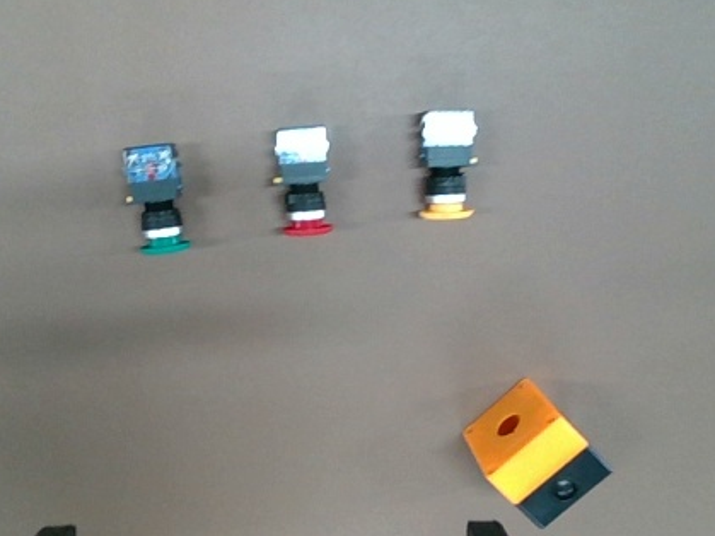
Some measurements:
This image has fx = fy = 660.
<question>How far does the spot at pixel x=17, y=74 lie from the point of view of this shot? (in cm)</question>
<answer>Approximately 45.9 centimeters</answer>
<question>Quick one: depth of the spot at pixel x=270, y=495? (in cm)</question>
<answer>Approximately 55.4 centimeters</answer>
<question>Estimate the camera's range to the spot at pixel x=553, y=28. (in cm)</question>
<answer>Approximately 49.1 centimeters</answer>
<question>How far is the spot at pixel x=649, y=374 from where the picture was taken? (in cm)</question>
<answer>Approximately 56.4 centimeters</answer>
<question>distance from camera to the spot at pixel x=505, y=297? (in cm)</question>
<answer>Approximately 53.6 centimeters</answer>
<question>40 centimeters: is the spot at pixel x=337, y=403 farther than that from the camera?</question>
<answer>Yes</answer>
